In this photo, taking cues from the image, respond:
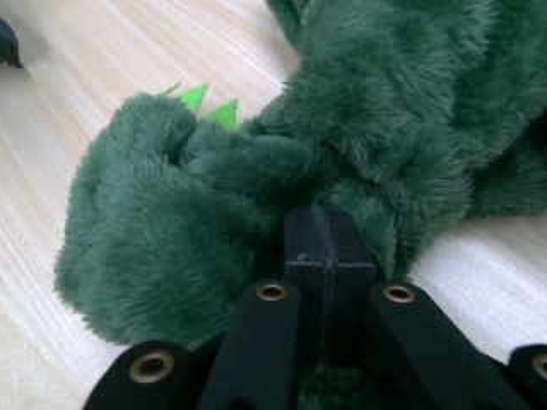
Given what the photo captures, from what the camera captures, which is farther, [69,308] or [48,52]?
[48,52]

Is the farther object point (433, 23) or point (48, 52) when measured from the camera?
point (48, 52)

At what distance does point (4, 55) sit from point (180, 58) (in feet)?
0.278

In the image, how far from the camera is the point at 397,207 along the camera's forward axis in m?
0.102

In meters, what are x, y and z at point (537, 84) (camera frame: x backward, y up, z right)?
(-0.087, 0.029, 0.062)

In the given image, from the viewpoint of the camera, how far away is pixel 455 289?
111 mm

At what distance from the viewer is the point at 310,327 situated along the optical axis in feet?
0.250

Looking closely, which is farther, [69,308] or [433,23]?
[69,308]

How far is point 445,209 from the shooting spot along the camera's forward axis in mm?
101

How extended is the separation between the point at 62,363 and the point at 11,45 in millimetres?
143

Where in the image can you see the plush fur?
(197, 212)

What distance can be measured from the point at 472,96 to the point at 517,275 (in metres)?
0.057

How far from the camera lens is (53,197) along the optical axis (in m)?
0.149

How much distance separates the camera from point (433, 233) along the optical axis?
105 millimetres

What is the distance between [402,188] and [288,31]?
8.7 centimetres

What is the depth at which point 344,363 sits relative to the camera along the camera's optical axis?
78mm

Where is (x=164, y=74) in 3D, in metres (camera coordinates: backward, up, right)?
(-0.166, 0.059, -0.049)

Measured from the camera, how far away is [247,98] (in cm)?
15.3
